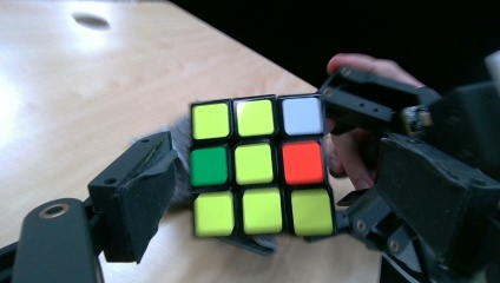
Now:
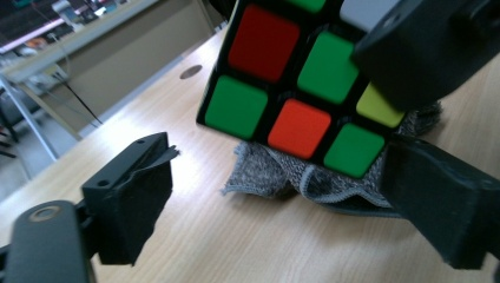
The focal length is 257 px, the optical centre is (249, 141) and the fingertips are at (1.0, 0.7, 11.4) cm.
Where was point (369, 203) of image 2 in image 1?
[253, 241]
